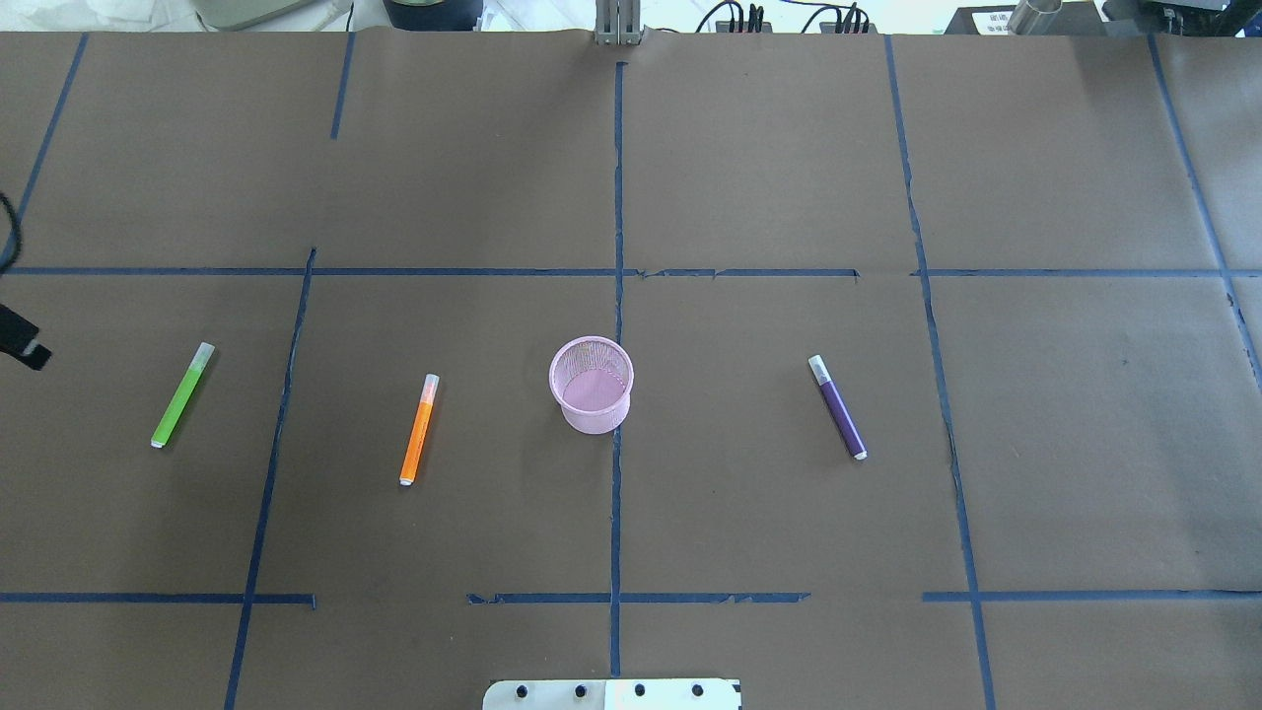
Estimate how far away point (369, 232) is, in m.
0.916
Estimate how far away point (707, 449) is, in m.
0.819
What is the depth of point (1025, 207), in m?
0.936
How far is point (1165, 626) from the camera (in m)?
0.758
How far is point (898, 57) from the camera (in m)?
1.027
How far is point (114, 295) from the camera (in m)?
0.881
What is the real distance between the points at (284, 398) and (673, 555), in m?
0.498
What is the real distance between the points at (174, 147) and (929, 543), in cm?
111.3
